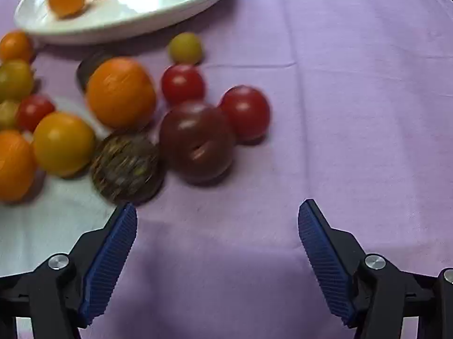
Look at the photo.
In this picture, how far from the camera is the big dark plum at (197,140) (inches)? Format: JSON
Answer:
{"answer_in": 5.3}
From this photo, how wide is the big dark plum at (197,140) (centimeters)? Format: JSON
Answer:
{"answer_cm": 3.7}
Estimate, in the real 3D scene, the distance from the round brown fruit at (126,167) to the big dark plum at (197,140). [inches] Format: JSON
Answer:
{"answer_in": 1.6}
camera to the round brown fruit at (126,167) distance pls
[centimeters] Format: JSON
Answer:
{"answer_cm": 14.1}
